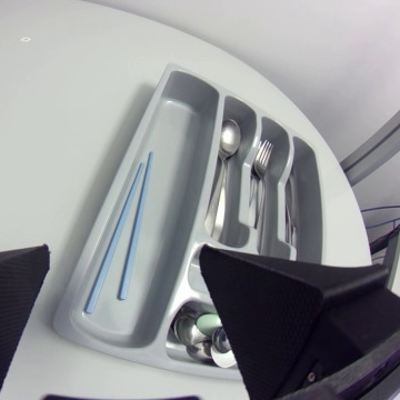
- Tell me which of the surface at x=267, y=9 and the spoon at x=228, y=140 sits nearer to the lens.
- The spoon at x=228, y=140.
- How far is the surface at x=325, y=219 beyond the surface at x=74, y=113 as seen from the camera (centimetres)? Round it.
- 6 cm.
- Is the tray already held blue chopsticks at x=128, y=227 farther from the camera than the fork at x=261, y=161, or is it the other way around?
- The fork.
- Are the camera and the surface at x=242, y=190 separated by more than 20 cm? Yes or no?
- Yes.
